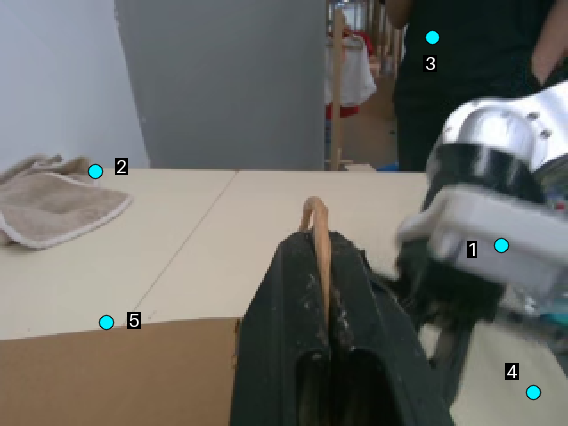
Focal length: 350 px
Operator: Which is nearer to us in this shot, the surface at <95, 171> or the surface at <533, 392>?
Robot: The surface at <533, 392>
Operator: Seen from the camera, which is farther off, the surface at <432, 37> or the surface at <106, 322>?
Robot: The surface at <432, 37>
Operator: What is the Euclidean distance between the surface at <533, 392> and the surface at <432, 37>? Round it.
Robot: 0.88 meters
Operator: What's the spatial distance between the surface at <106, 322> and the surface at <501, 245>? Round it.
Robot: 0.34 meters
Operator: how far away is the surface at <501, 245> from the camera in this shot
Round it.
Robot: 0.13 meters
